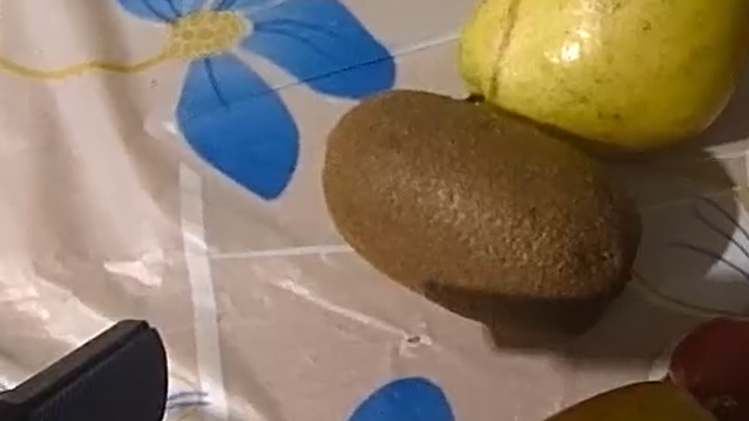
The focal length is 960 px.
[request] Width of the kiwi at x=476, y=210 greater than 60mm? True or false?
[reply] False.
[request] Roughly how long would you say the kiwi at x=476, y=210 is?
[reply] 69mm.
